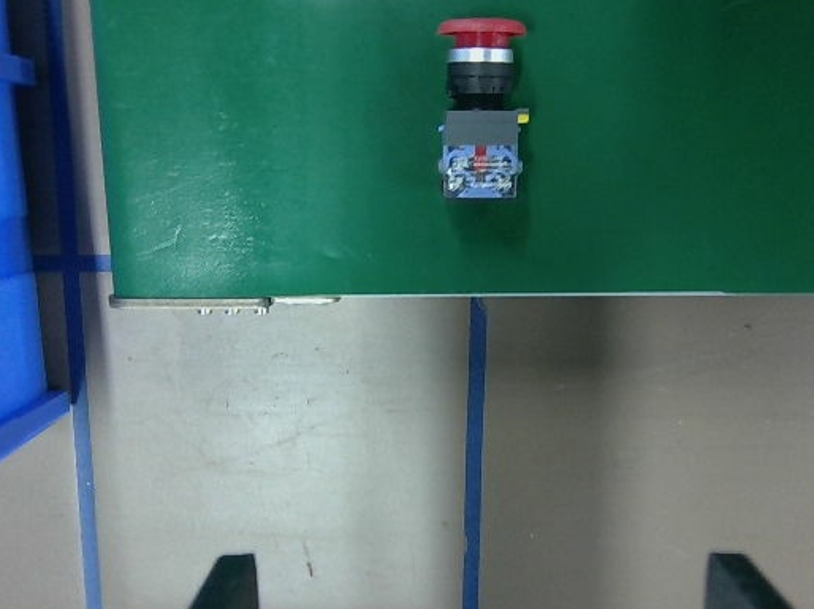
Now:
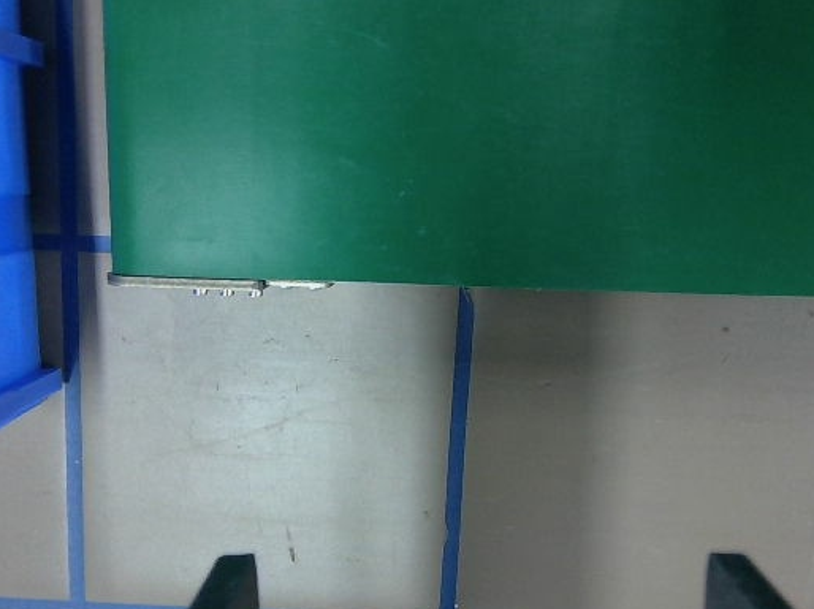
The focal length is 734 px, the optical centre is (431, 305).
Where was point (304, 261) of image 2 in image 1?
[308, 277]
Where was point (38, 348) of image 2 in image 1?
[44, 373]
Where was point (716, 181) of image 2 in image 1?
[733, 176]
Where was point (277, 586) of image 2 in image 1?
[297, 601]
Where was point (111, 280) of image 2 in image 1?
[113, 303]
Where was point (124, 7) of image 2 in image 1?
[112, 22]
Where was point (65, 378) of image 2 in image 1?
[72, 401]
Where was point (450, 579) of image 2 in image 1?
[471, 590]
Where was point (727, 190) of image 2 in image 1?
[745, 185]
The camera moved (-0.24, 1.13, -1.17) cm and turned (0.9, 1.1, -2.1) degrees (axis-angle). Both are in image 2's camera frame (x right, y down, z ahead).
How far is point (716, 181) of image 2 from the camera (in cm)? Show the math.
Match in image 1: (733, 176)
Lens distortion: small
With the camera's turn undone = (733, 176) rotated by (-0.9, -1.1, 2.1) degrees = (720, 200)
Shift in y = 200 - 181 = 19 px
Pixels from centre = 200 - 305 = -105 px
Depth = (focal length * move down - pixels from centre * move ahead) / shift = (734 * 1.13 - (-105) * (-1.17)) / 19 = (829.42 - 122.85) / 19 = 706.57 / 19 = 37.2 cm
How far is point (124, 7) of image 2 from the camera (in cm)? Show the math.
Match in image 1: (112, 22)
Lens distortion: small
With the camera's turn undone = (112, 22) rotated by (-0.9, -1.1, 2.1) degrees = (108, 21)
Shift in x = 108 - 124 = -16 px
Pixels from centre = 108 - 431 = -323 px
Depth = (focal length * move right - pixels from centre * move ahead) / shift = (734 * (-0.24) - (-323) * (-1.17)) / (-16) = (-176.16 - 377.91) / (-16) = -554.07 / (-16) = 34.6 cm
